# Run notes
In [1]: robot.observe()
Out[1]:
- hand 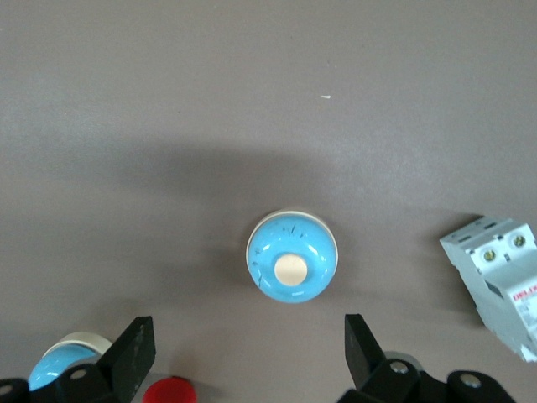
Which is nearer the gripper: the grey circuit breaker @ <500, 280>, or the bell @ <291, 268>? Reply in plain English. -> That's the bell.
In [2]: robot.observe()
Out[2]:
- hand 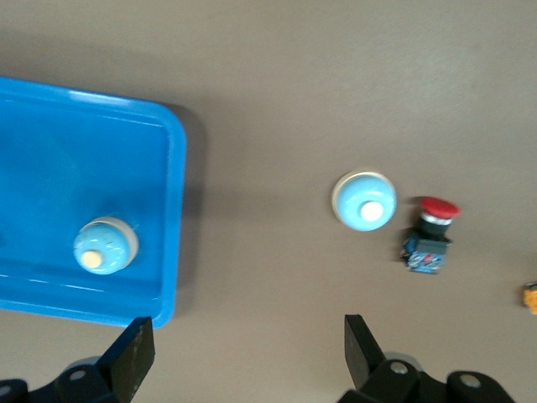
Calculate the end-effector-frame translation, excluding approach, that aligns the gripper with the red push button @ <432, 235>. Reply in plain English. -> 0.184m right and 0.004m up, roughly.
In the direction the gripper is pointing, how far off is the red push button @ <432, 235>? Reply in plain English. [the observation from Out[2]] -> 0.178m or so.
